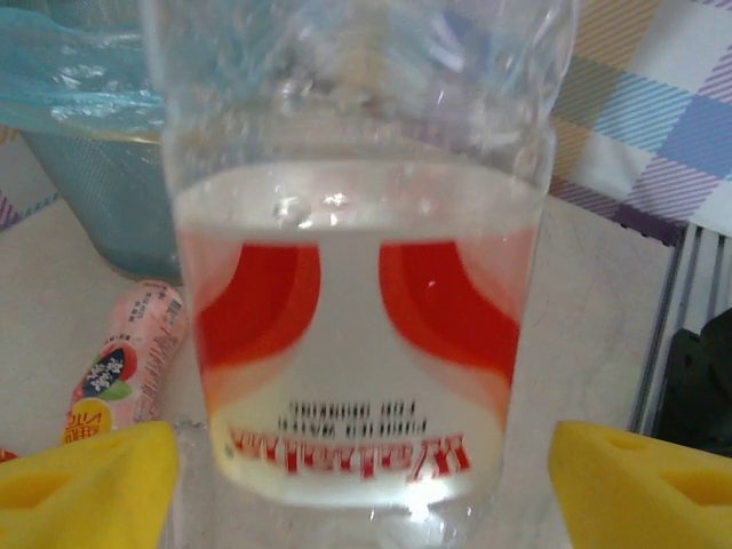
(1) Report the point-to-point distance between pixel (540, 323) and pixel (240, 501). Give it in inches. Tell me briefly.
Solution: It comes to 14.1 inches.
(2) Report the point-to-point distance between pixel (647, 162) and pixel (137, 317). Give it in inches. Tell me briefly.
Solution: It comes to 26.5 inches.
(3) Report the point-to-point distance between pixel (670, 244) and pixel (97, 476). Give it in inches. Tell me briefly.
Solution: It comes to 29.2 inches.
